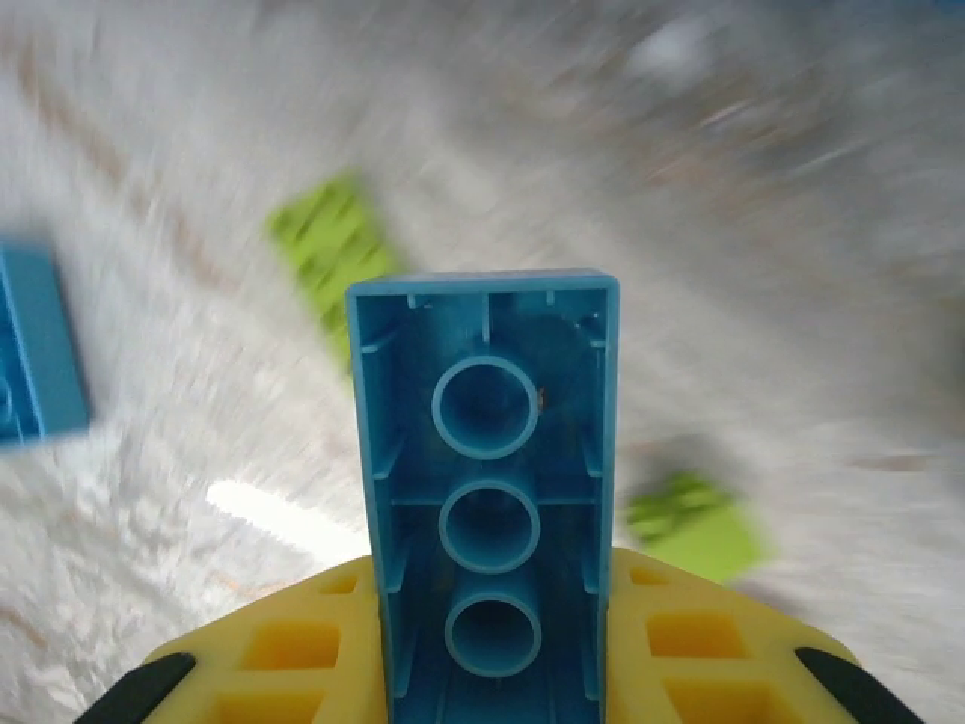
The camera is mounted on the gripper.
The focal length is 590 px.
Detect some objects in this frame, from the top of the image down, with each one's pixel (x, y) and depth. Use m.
- lime green toy brick: [332, 239]; 0.184 m
- lime green toy brick: [694, 525]; 0.159 m

